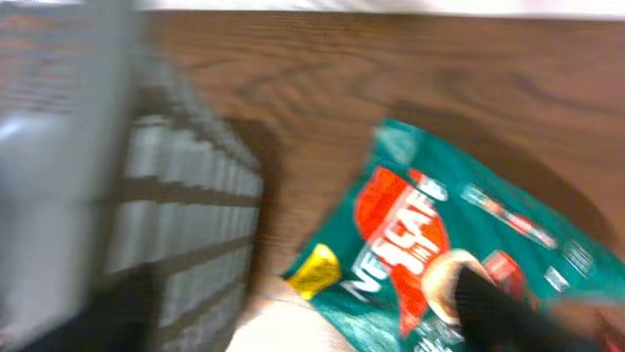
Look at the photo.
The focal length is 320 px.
[request] Is the gap between the camera and point <364, 51> smaller than 9 in?
[reply] No
[request] How far is point <434, 20> to the bag at pixel <439, 245>?
[reply] 10.0 in
[request] In terms of depth, which comes first from the camera: point <582, 109> or the bag at pixel <439, 245>?
[reply] The bag at pixel <439, 245>
[request] Is point <179, 57> at less than 40 in from the camera?
[reply] Yes
[request] Check: point <434, 289> nearer than 6.7 in to camera?
[reply] No
